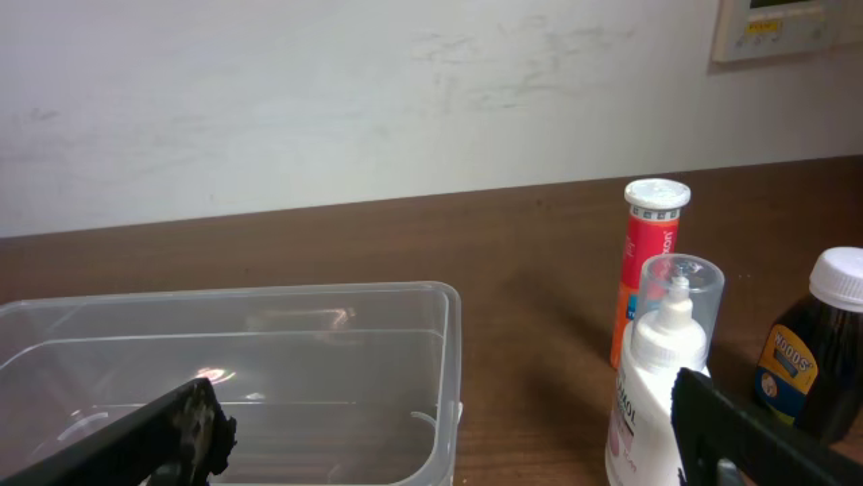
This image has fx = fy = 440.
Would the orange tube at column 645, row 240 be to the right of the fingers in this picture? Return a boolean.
true
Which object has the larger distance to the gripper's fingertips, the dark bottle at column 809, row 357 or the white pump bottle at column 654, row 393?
the dark bottle
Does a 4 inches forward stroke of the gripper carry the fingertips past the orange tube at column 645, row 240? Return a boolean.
false
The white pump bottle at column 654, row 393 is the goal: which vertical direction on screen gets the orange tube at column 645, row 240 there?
down
